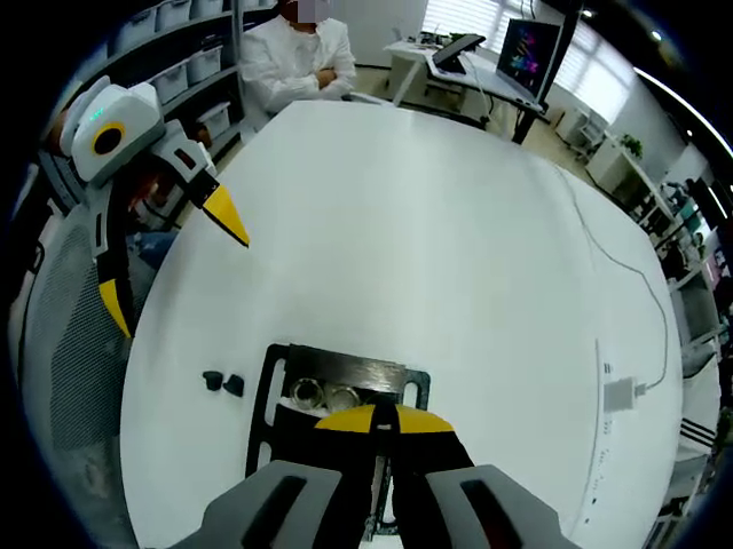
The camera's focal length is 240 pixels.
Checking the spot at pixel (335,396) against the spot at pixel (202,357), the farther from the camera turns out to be the spot at pixel (202,357).
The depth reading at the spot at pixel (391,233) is 25.3 cm.
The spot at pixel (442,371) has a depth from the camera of 19.7 cm.
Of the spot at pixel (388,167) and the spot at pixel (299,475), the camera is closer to the spot at pixel (299,475).
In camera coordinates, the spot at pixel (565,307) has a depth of 24.3 cm.
